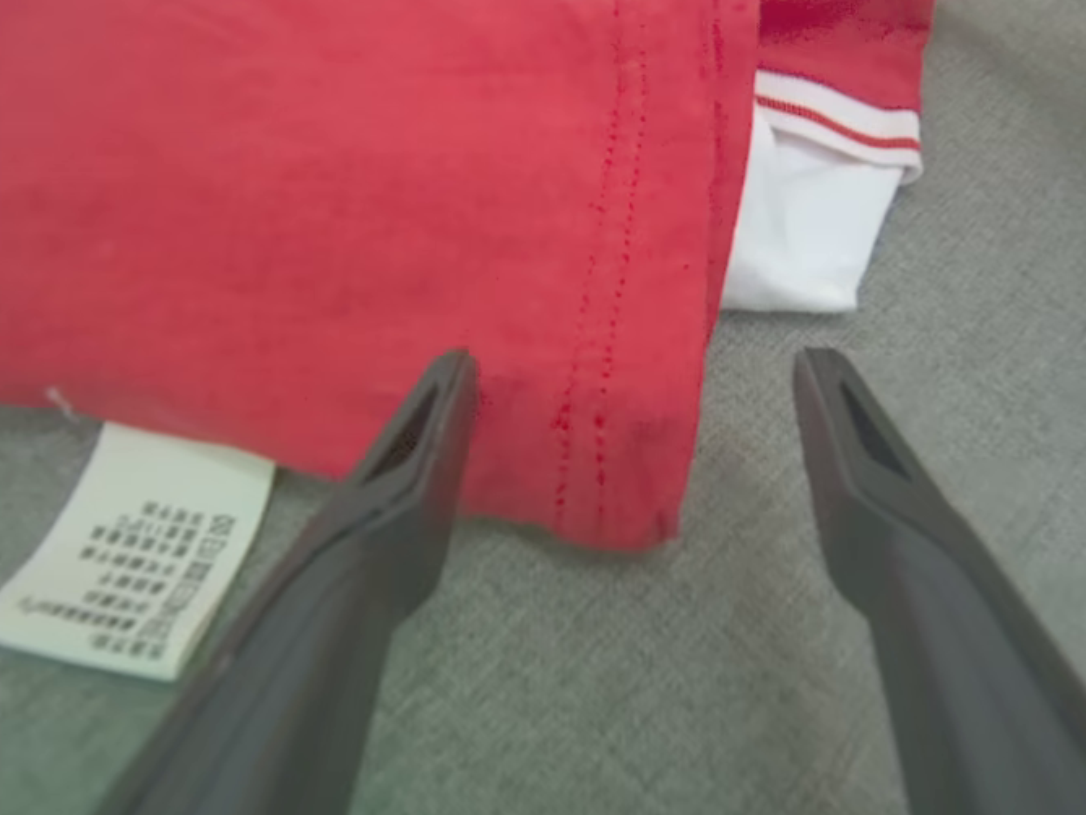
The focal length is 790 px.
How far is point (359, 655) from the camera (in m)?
0.075
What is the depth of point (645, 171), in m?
0.145
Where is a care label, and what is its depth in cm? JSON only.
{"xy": [109, 603], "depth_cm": 10.1}
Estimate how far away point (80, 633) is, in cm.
9.8
